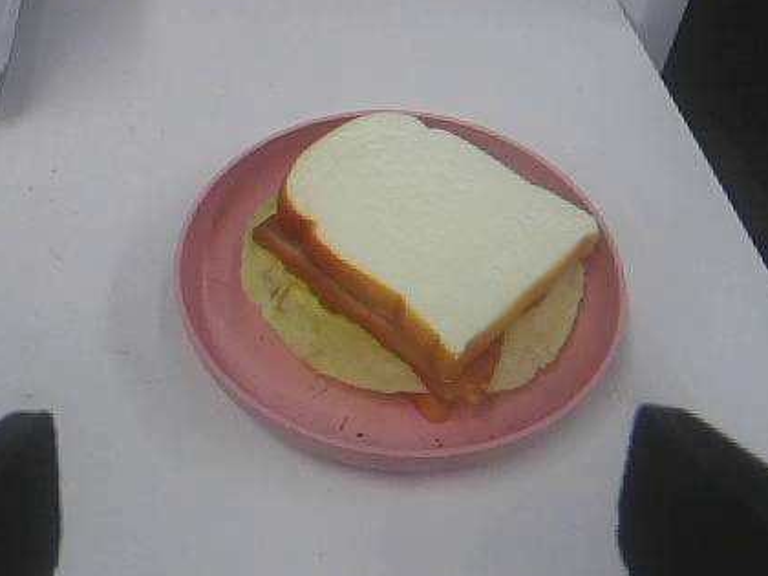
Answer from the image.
**Question:** Is the target, the sandwich at (x=412, y=236), left or right of where the fingers are?
A) left
B) right
**Answer:** B) right

**Question:** What's the distance from the claw tips to the pink plate at (x=352, y=426)?
A) 22 in
B) 11 in
**Answer:** B) 11 in

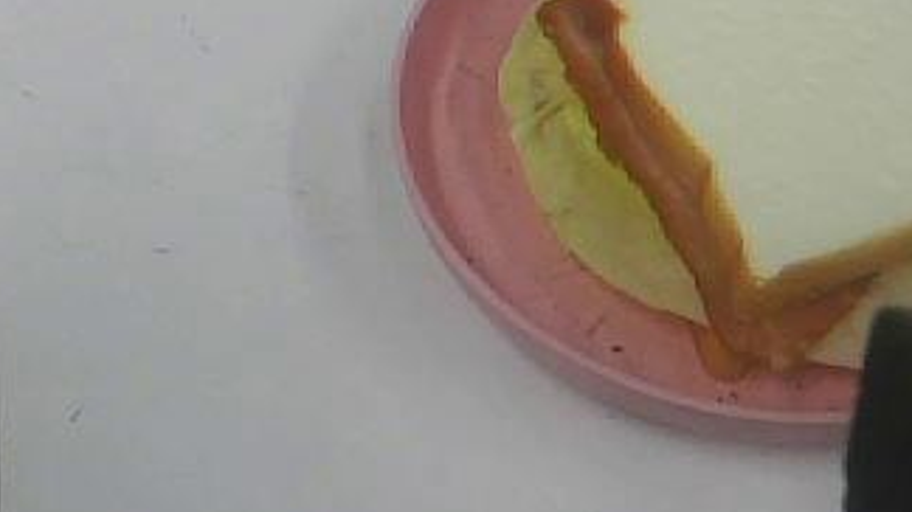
**Question:** Is the target, the pink plate at (x=626, y=350), left or right of where the fingers are?
A) left
B) right
**Answer:** B) right

**Question:** What's the distance from the claw tips to the sandwich at (x=826, y=139)?
A) 11 in
B) 6 in
**Answer:** A) 11 in

